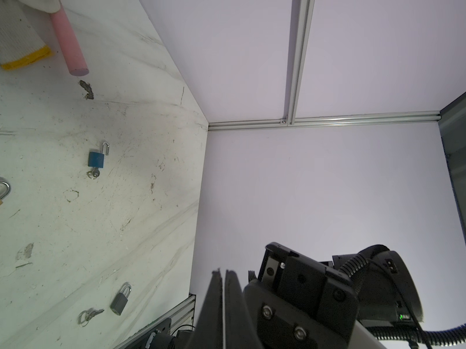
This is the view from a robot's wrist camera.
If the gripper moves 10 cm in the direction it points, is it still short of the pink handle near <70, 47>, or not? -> Yep.
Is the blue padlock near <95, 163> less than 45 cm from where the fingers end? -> Yep.
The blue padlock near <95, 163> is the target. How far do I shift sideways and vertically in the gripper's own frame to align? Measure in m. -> The gripper should go 0.227 m left and 0.056 m down.
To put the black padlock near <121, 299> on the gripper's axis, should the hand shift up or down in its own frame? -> Shift down.
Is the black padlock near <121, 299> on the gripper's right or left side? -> It's left for the black padlock near <121, 299>.
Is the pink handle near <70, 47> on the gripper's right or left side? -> Should be left.
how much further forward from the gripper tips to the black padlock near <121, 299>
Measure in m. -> Around 0.196 m forward.
